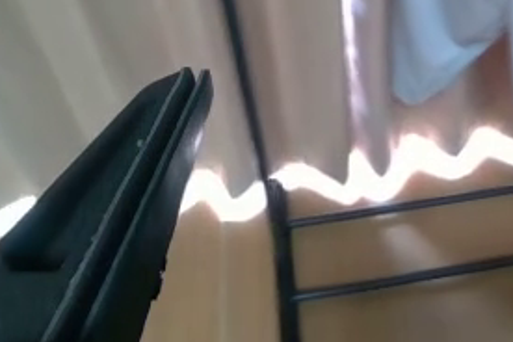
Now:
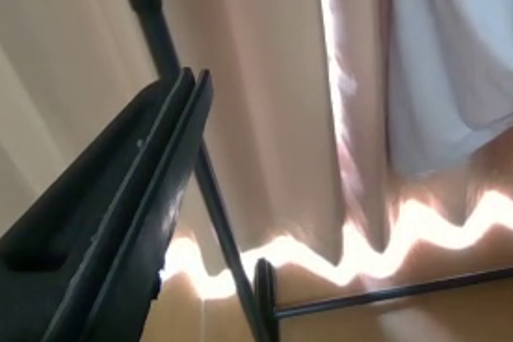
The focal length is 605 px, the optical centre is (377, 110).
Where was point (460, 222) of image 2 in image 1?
[454, 152]
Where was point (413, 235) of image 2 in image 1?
[412, 163]
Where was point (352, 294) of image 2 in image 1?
[357, 208]
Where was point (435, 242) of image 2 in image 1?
[432, 173]
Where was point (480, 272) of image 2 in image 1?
[472, 190]
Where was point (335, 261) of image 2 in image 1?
[342, 180]
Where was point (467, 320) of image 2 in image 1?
[460, 233]
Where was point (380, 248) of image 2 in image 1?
[381, 171]
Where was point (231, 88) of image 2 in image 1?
[255, 9]
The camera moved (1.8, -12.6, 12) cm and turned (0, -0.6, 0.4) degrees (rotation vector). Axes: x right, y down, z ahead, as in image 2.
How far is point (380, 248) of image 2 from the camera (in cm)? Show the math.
In image 1: (381, 171)
Lens distortion: small
Without the rotation = (381, 171) rotated by (0, 0.6, -0.4) degrees = (388, 171)
Parallax in y = 171 - 248 = -77 px
Pixels from centre = 171 - 110 = 61 px
Depth = (focal length * move down - pixels from centre * move ahead) / parallax = (605 * (-12.6) - 61 * 12) / (-77) = (-7623 - 732) / (-77) = -8355 / (-77) = 108.5 cm
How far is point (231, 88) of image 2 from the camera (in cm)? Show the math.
In image 1: (255, 9)
Lens distortion: small
Without the rotation = (255, 9) rotated by (0, 0.6, -0.4) degrees = (261, 10)
Parallax in y = 10 - 88 = -78 px
Pixels from centre = 10 - 110 = -100 px
Depth = (focal length * move down - pixels from centre * move ahead) / parallax = (605 * (-12.6) - (-100) * 12) / (-78) = (-7623 - (-1200)) / (-78) = -6423 / (-78) = 82.3 cm
